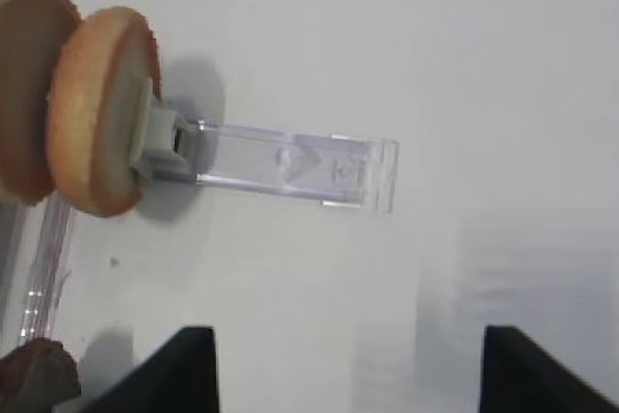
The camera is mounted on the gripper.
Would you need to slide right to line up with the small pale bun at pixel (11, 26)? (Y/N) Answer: N
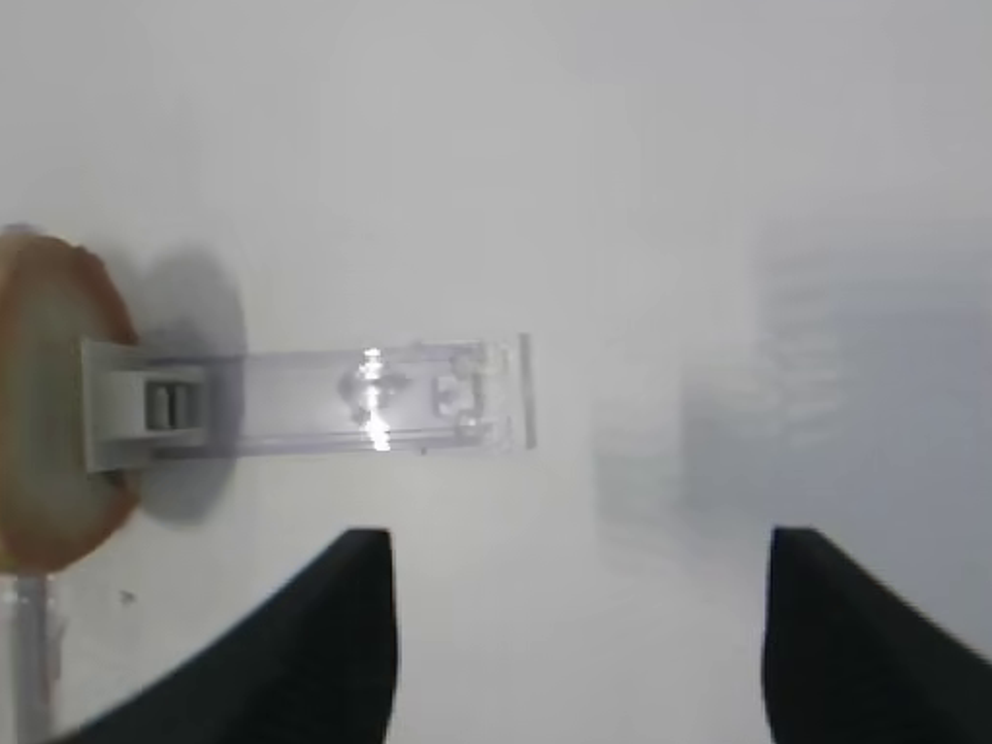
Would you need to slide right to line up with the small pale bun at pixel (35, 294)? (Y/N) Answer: N
